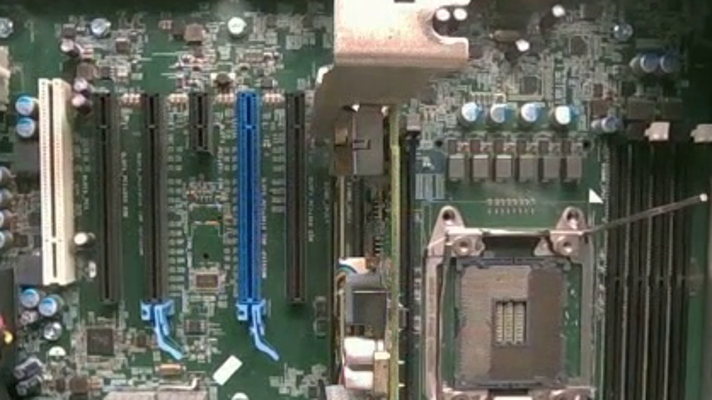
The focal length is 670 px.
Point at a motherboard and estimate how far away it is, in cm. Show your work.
Location: (191, 256)
Endpoints: (10, 266), (701, 253)
Apparent size = √((701 − 10)² + (266 − 253)²) = 691 px
True size ≈ 30.8 cm
Distance = focal length × true size / apparent size = 670 × 30.8 / 691 = 29.9 cm
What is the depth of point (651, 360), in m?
0.302
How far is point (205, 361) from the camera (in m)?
0.296
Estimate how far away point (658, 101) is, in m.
0.298
